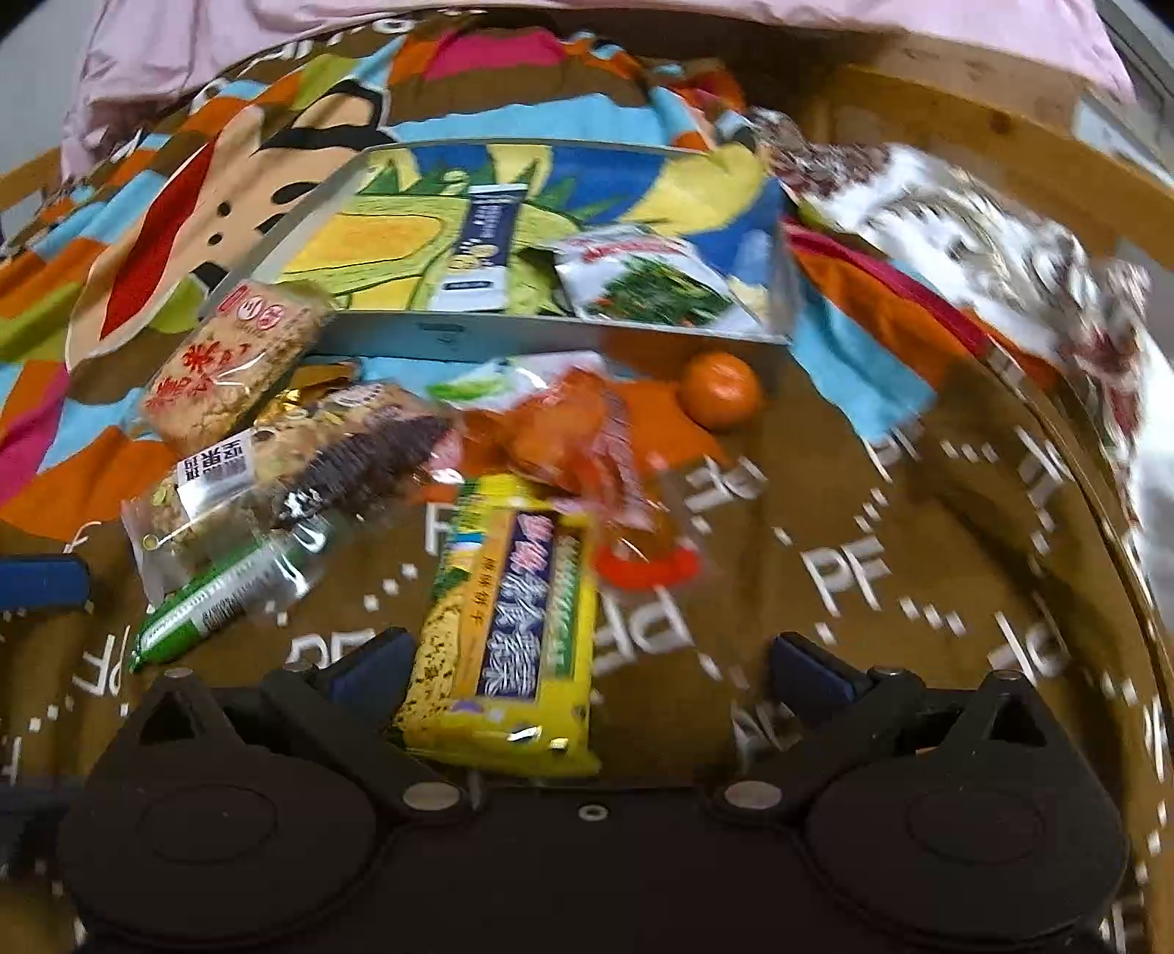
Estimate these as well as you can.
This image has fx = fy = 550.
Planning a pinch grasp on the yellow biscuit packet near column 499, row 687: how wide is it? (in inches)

2 inches.

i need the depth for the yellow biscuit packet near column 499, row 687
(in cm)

14 centimetres.

